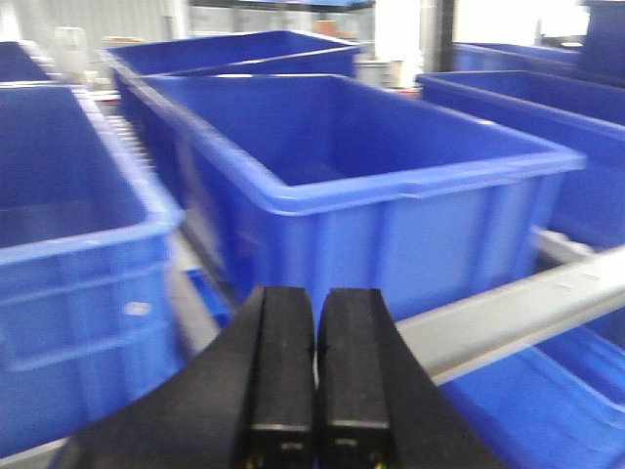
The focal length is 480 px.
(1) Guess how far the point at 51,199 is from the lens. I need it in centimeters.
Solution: 70.0 cm
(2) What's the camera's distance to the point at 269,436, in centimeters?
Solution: 7.6 cm
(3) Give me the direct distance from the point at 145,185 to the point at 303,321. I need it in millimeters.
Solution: 299 mm
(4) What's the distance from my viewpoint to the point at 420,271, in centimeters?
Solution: 47.5 cm
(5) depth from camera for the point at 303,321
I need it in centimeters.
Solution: 10.4 cm
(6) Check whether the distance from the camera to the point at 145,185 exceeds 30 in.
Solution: nope
